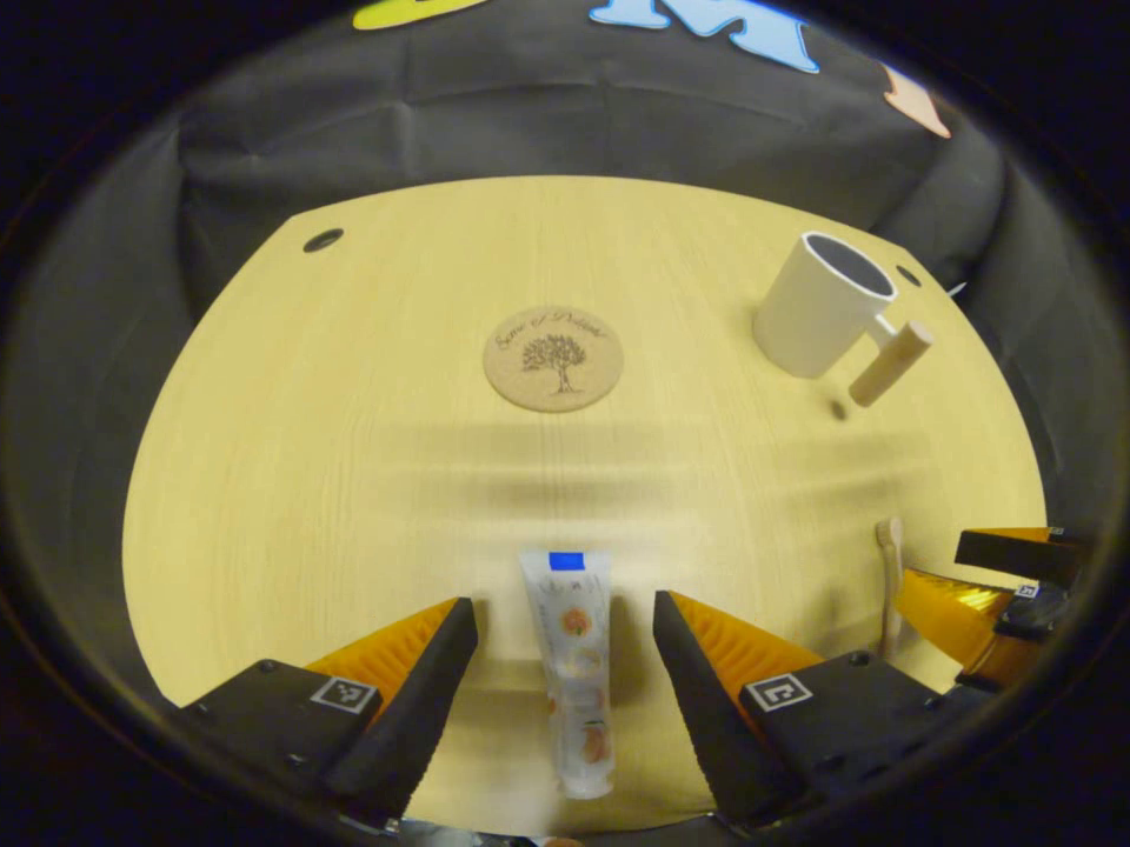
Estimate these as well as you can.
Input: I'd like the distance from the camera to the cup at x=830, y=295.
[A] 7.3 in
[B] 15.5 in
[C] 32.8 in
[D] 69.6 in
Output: A
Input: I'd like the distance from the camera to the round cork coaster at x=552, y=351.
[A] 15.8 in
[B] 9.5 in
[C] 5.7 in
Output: B
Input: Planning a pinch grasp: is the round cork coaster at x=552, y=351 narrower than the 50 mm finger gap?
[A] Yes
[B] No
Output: B
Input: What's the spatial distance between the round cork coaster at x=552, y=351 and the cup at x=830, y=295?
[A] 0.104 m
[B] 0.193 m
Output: B
